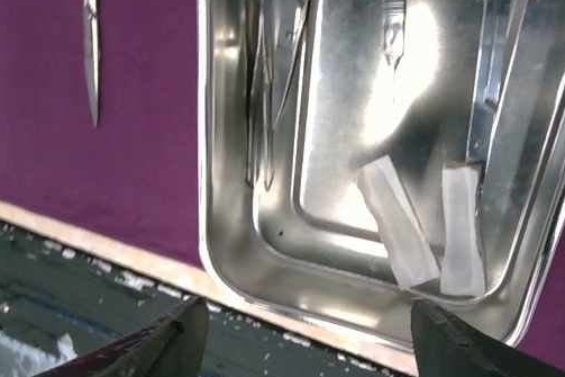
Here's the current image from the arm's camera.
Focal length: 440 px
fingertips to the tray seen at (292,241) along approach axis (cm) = 9
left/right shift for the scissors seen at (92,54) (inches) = left by 5
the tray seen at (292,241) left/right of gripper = left
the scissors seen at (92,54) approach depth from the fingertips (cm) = 17
